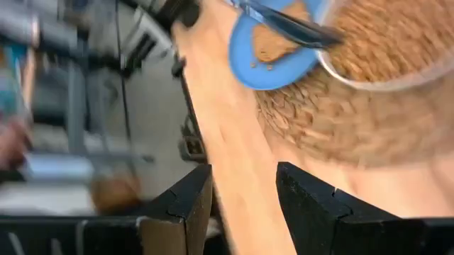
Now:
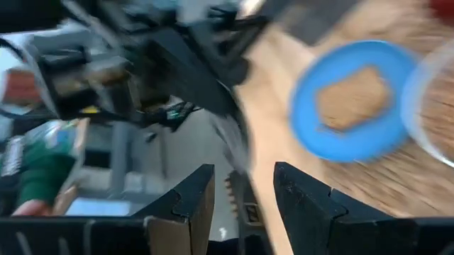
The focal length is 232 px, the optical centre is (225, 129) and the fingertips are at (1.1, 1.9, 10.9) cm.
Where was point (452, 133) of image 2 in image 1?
[349, 55]
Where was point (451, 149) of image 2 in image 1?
[347, 71]
